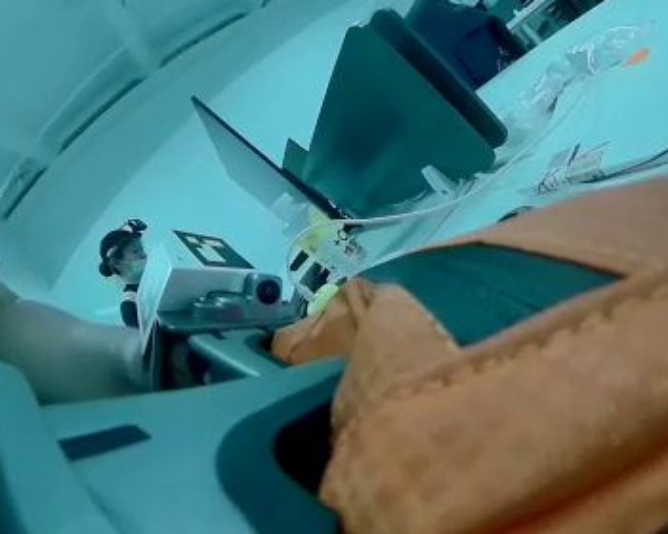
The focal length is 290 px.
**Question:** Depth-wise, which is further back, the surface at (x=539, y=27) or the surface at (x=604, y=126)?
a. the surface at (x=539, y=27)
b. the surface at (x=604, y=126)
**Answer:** a.

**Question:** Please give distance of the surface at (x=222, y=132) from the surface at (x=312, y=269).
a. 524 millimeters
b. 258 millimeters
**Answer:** a.

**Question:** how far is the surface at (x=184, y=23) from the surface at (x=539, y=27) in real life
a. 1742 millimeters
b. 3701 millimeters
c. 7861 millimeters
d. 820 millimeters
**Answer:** b.

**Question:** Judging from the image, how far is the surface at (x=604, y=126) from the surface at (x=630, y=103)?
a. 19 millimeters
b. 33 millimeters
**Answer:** b.

